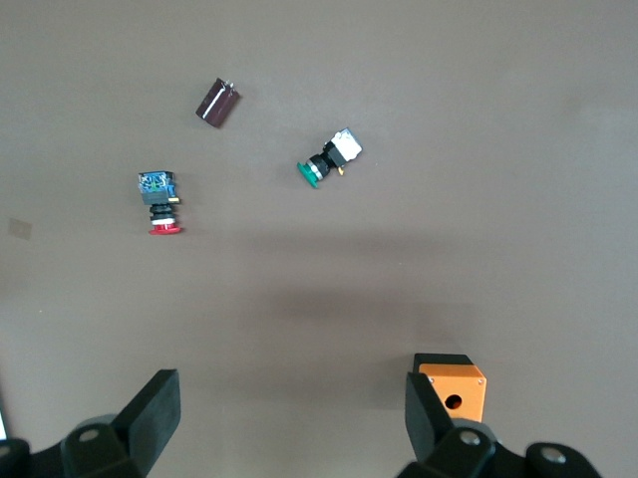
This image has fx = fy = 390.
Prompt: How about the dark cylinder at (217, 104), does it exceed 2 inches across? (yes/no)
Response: no

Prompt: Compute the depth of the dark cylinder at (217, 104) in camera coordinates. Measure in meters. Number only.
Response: 0.461

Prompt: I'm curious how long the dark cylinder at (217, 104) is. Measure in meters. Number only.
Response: 0.055

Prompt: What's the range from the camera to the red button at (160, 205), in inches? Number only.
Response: 19.1

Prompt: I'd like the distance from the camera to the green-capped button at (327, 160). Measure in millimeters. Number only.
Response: 475

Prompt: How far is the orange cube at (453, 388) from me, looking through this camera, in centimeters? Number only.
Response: 48.8

